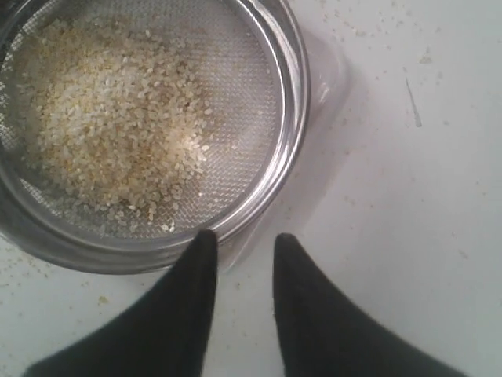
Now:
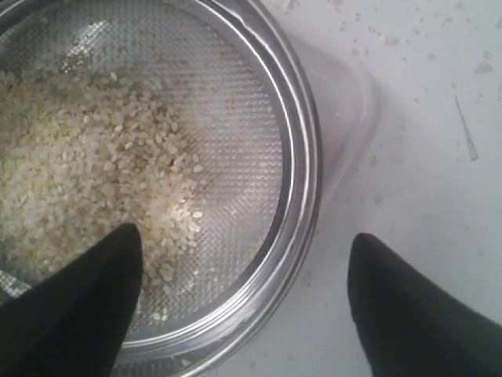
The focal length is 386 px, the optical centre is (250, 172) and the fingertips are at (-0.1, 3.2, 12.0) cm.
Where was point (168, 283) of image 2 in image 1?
[176, 201]
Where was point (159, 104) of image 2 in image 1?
[181, 59]
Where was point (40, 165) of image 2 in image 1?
[86, 87]
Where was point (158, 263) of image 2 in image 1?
[170, 184]
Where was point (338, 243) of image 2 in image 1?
[313, 187]
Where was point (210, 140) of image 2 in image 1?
[219, 90]
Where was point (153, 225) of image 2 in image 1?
[170, 149]
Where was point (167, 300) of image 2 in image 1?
[175, 215]
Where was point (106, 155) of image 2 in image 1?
[139, 87]
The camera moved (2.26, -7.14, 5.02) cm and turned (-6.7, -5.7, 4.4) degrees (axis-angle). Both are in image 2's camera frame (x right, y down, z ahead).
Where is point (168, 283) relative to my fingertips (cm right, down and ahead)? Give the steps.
Match in image 1: (176, 201)
Lens distortion: small
With the camera's turn undone = (176, 201) rotated by (6.7, 5.7, -4.4) degrees = (216, 160)
Parallax in y = 160 − 283 = -123 px
Pixels from centre = 160 − 172 = -12 px
Depth = (focal length × move down − pixels from centre × move ahead) / parallax = (386 × (-7.14) − (-12) × 5.02) / (-123) = (-2756.04 − (-60.24)) / (-123) = -2695.8 / (-123) = 21.9 cm
Right of the camera = (x − centre x) × depth / focal length = (168 − 250) × 21.9 / 386 = -4.7 cm
Down from the camera = (y − centre y) × depth / focal length = (283 − 172) × 21.9 / 386 = 6.3 cm
From the fingertips = (right, down, depth) − fingertips = (-4.7, 6.3, 21.9) − (-0.1, 3.2, 12.0) = (-4.6, 3.1, 9.9) cm
If I closed now, would that point be between the fingertips? no
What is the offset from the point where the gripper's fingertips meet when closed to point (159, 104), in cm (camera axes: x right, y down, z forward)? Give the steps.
Match in image 1: (181, 59)
Lens distortion: small
With the camera's turn undone = (181, 59) rotated by (6.7, 5.7, -4.4) degrees = (208, 14)
Parallax in y = 14 − 104 = -90 px
Pixels from centre = 14 − 172 = -158 px
Depth = (focal length × move down − pixels from centre × move ahead) / parallax = (386 × (-7.14) − (-158) × 5.02) / (-90) = (-2756.04 − (-793.16)) / (-90) = -1962.88 / (-90) = 21.8 cm
Right of the camera = (x − centre x) × depth / focal length = (159 − 250) × 21.8 / 386 = -5.1 cm
Down from the camera = (y − centre y) × depth / focal length = (104 − 172) × 21.8 / 386 = -3.8 cm
From the fingertips = (right, down, depth) − fingertips = (-5.1, -3.8, 21.8) − (-0.1, 3.2, 12.0) = (-5.0, -7.0, 9.8) cm
If I closed now, would that point be between the fingertips? no
